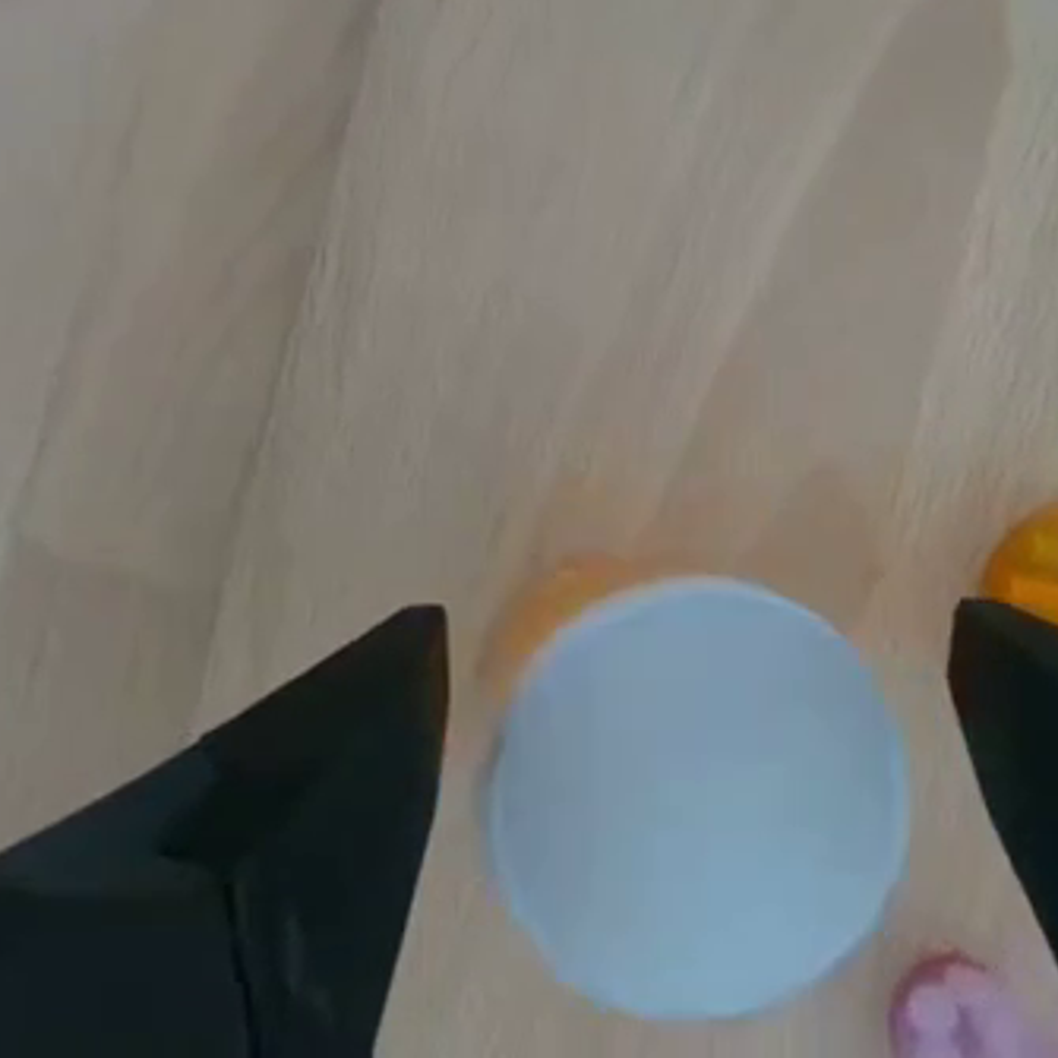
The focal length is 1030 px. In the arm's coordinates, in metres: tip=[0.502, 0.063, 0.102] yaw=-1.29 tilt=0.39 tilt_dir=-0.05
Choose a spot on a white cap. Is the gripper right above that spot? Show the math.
White cap: pixel (696, 791)
Where the gripper would land: (701, 659)
Offset right in the image ≈ -0.002 m
Offset up in the image ≈ -0.012 m
Image right, in the arm's axes = (cos(yaw), sin(yaw)) = (cos(-1.29), sin(-1.29)) = (0.277, -0.961)
Image up, in the arm's axes = (-sin(yaw), cos(yaw)) = (0.961, 0.277)
Move = offset right × image right + offset up × image up = -0.002 × (0.277, -0.961) + (-0.012) × (0.961, 0.277) = (-0.012, -0.001) m
Goal = tip + move = (0.502, 0.063) + (-0.012, -0.001) = (0.490, 0.062) m
Length of the move = √((-0.012)² + (-0.001)²) = 0.012 m
Lined up (within 0.02 m)? 0.012 < 0.02, so yes
